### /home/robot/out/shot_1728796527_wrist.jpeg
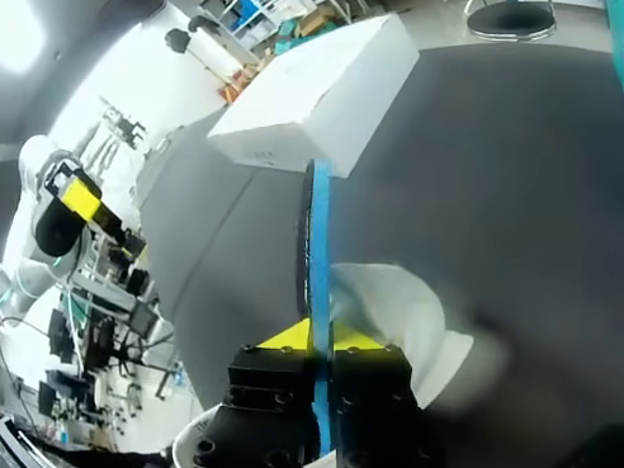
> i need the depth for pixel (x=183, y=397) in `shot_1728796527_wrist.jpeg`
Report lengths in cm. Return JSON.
{"value_cm": 156}
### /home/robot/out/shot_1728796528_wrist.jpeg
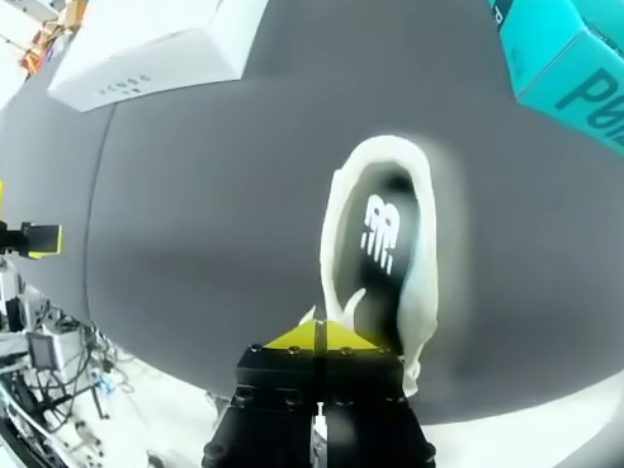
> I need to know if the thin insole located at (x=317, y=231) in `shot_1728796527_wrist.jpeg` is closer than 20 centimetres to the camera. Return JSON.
{"value": true}
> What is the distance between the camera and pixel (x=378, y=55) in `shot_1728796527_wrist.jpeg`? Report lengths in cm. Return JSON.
{"value_cm": 32}
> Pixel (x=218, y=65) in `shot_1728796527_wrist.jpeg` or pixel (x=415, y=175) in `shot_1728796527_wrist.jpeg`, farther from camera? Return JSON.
{"value": "pixel (x=218, y=65) in `shot_1728796527_wrist.jpeg`"}
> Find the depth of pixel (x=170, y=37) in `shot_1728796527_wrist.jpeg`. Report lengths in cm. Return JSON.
{"value_cm": 305}
